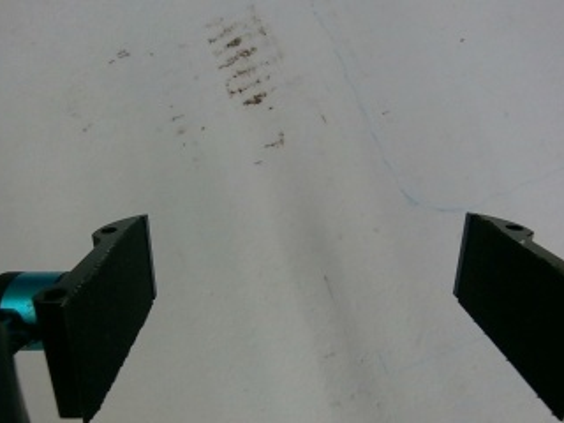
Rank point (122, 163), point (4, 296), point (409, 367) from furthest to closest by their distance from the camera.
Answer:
point (122, 163), point (409, 367), point (4, 296)

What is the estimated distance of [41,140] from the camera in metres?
0.26

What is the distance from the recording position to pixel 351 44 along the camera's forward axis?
10.23 inches

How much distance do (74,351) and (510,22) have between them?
306 millimetres

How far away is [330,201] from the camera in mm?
244

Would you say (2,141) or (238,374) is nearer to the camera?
(238,374)

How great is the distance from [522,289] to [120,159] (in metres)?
0.24

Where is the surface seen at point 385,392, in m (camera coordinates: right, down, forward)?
(0.060, 0.106, 0.226)

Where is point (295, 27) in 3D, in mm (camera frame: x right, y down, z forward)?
(9, -127, 264)

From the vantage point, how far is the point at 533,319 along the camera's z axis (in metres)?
0.08

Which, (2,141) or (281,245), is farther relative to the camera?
(2,141)

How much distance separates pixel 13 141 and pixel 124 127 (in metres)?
0.08

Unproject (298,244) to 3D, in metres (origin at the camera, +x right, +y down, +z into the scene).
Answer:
(0.010, 0.020, 0.241)

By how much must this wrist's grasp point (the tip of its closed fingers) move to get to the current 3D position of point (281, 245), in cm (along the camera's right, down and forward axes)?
(-0.4, 1.5, 12.9)

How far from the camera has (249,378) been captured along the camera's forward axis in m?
0.23

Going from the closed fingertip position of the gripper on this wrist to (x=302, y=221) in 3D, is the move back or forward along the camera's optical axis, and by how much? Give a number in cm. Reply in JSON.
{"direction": "forward", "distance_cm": 13.0}

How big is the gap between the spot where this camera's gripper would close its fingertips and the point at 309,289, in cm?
13.1

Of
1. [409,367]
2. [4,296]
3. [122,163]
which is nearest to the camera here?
[4,296]

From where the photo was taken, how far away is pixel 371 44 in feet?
0.85

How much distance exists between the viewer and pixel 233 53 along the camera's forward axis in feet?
0.86

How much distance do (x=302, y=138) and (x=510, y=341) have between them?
18.6 cm

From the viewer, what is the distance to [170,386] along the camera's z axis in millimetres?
231

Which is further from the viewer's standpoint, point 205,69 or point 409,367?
point 205,69

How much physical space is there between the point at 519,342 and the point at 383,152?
177 millimetres

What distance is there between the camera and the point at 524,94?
24.9 cm

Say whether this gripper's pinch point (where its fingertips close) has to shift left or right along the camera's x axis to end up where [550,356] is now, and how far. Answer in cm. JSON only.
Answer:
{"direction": "right", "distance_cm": 4.8}

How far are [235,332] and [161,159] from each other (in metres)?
0.12
